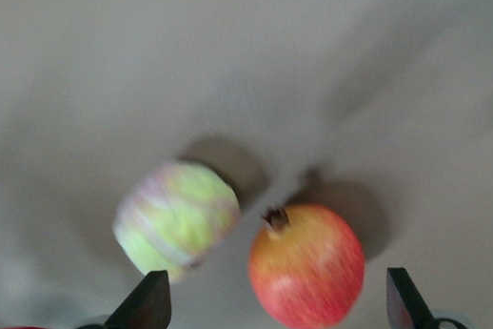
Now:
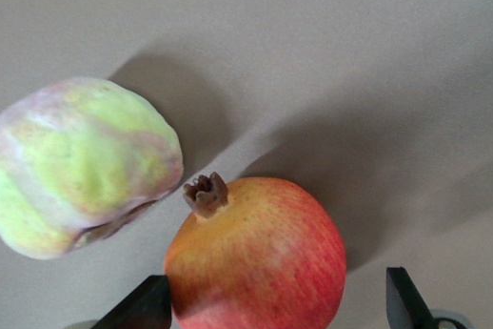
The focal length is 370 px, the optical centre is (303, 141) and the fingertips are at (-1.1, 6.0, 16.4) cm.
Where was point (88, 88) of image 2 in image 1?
[177, 175]
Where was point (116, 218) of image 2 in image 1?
[207, 254]
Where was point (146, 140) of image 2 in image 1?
[217, 203]
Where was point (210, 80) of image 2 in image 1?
[249, 149]
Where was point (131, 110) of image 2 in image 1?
[205, 185]
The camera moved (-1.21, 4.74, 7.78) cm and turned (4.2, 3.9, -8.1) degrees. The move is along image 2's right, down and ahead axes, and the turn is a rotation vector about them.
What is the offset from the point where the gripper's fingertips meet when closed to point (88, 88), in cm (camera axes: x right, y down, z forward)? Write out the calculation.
In image 1: (177, 175)
Lens distortion: small
Without the rotation = (177, 175) rotated by (-4.2, -3.9, 8.1) degrees = (141, 183)
Shift in y = 183 − 88 = 95 px
Pixels from centre = 183 − 141 = 42 px
Depth = (focal length × move down − pixels from centre × move ahead) / shift = (370 × 4.74 − 42 × 7.78) / 95 = (1753.8 − 326.76) / 95 = 1427.04 / 95 = 15.0 cm
Right of the camera = (x − centre x) × depth / focal length = (88 − 303) × 15.0 / 370 = -8.7 cm
Down from the camera = (y − centre y) × depth / focal length = (88 − 141) × 15.0 / 370 = -2.1 cm
Offset = (right, down, depth) − fingertips = (-8.7, -2.1, 15.0) − (-1.1, 6.0, 16.4) = (-7.6, -8.1, -1.4) cm
Is that point where the fingertips would close? no
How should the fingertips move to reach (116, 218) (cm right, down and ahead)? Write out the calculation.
In image 1: (207, 254)
Lens distortion: small
Without the rotation = (207, 254) rotated by (-4.2, -3.9, 8.1) degrees = (159, 270)
Shift in y = 270 − 218 = 52 px
Pixels from centre = 270 − 141 = 129 px
Depth = (focal length × move down − pixels from centre × move ahead) / shift = (370 × 4.74 − 129 × 7.78) / 52 = (1753.8 − 1003.62) / 52 = 750.18 / 52 = 14.4 cm
Right of the camera = (x − centre x) × depth / focal length = (116 − 303) × 14.4 / 370 = -7.3 cm
Down from the camera = (y − centre y) × depth / focal length = (218 − 141) × 14.4 / 370 = 3.0 cm
Offset = (right, down, depth) − fingertips = (-7.3, 3.0, 14.4) − (-1.1, 6.0, 16.4) = (-6.2, -3.0, -2.0) cm
Is that point where the fingertips would close? no
